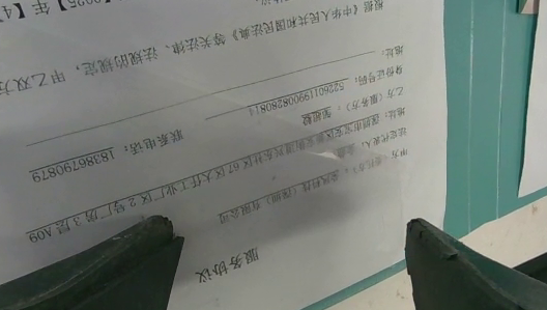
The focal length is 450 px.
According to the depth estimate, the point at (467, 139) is 204 mm from the camera.
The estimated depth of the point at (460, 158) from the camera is 205 mm.
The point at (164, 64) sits 138 mm from the camera.
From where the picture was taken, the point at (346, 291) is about 201 mm away.
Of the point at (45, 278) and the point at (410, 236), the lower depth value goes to the point at (45, 278).
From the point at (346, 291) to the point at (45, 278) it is 140 mm.
